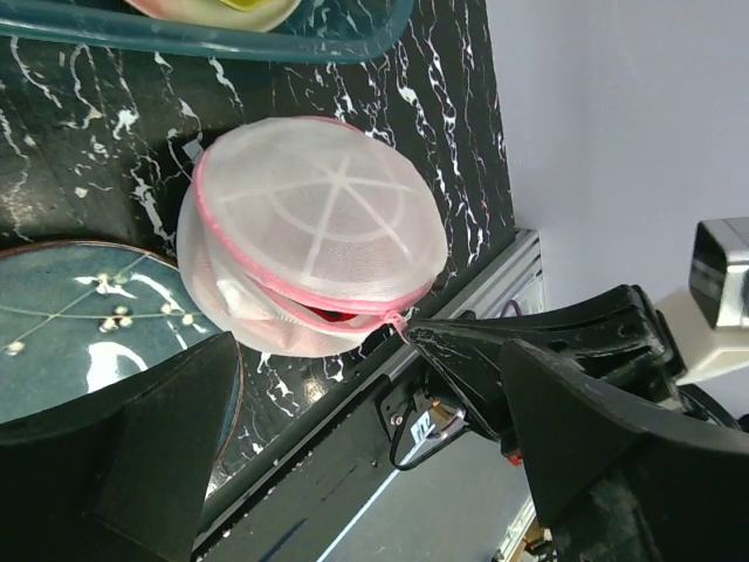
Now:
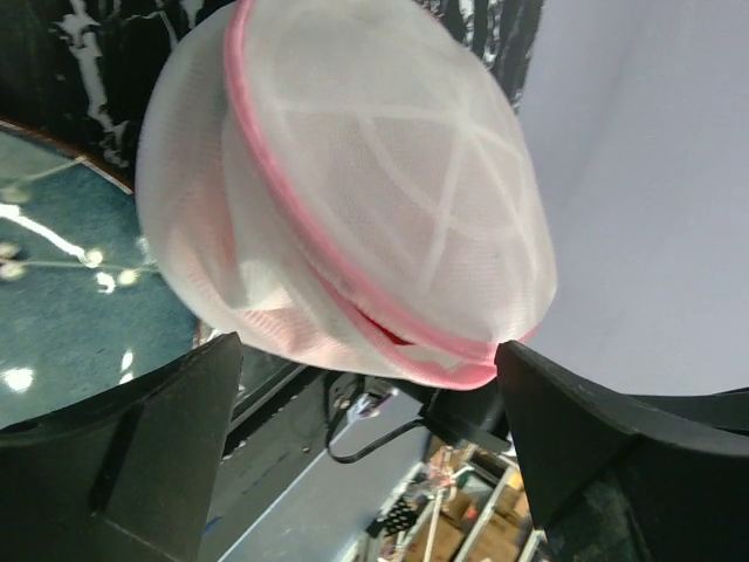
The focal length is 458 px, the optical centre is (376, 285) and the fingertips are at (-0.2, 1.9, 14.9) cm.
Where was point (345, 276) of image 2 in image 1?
[258, 273]
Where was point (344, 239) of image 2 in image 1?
[255, 254]
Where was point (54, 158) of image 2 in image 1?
[134, 256]
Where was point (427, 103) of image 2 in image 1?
[313, 175]
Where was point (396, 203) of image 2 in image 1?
[288, 231]
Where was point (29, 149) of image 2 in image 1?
[122, 254]
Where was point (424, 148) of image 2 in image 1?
[308, 199]
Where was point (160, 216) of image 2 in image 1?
[190, 275]
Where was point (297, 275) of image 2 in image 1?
[251, 284]
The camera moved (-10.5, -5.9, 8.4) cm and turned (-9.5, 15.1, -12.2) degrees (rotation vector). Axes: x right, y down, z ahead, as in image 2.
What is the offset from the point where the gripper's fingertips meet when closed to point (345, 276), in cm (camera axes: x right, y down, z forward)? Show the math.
Match in image 1: (258, 273)
Lens distortion: small
Corrected for the turn = (258, 273) rotated by (9.5, -15.1, 12.2) degrees = (127, 148)
Parallax in x = 127 - 345 = -218 px
Pixels from centre = 127 - 376 = -249 px
Depth = (focal length * move right - pixels from centre * move ahead) / parallax = (458 * (-10.5) - (-249) * 8.4) / (-218) = (-4809 - (-2091.6)) / (-218) = -2717.4 / (-218) = 12.5 cm
Right of the camera = (x - centre x) * depth / focal length = (345 - 376) * 12.5 / 458 = -0.8 cm
Down from the camera = (y - centre y) * depth / focal length = (276 - 285) * 12.5 / 458 = -0.2 cm
Offset = (right, down, depth) - fingertips = (-0.8, -0.2, 12.5) - (-0.2, 1.9, 14.9) = (-0.6, -2.1, -2.4) cm
Between the fingers? no
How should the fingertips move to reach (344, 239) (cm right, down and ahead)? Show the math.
Match in image 1: (255, 254)
Lens distortion: small
Corrected for the turn = (255, 254) rotated by (9.5, -15.1, 12.2) degrees = (127, 125)
Parallax in x = 127 - 344 = -217 px
Pixels from centre = 127 - 376 = -249 px
Depth = (focal length * move right - pixels from centre * move ahead) / parallax = (458 * (-10.5) - (-249) * 8.4) / (-217) = (-4809 - (-2091.6)) / (-217) = -2717.4 / (-217) = 12.5 cm
Right of the camera = (x - centre x) * depth / focal length = (344 - 376) * 12.5 / 458 = -0.9 cm
Down from the camera = (y - centre y) * depth / focal length = (239 - 285) * 12.5 / 458 = -1.3 cm
Offset = (right, down, depth) - fingertips = (-0.9, -1.3, 12.5) - (-0.2, 1.9, 14.9) = (-0.7, -3.2, -2.4) cm
Between the fingers? no
